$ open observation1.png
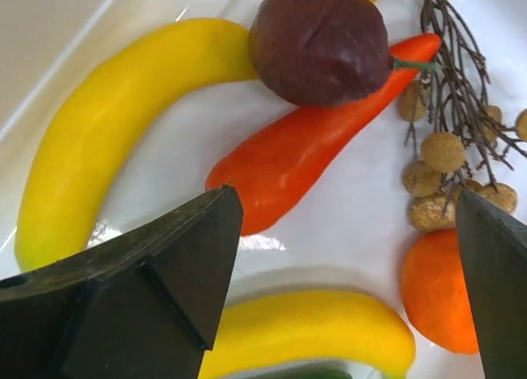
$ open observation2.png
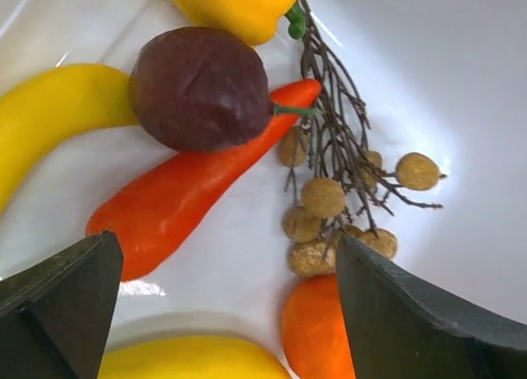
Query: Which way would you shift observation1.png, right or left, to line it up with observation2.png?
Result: Left.
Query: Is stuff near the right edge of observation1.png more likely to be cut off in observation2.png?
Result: No.
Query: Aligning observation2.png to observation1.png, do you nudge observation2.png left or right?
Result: Right.
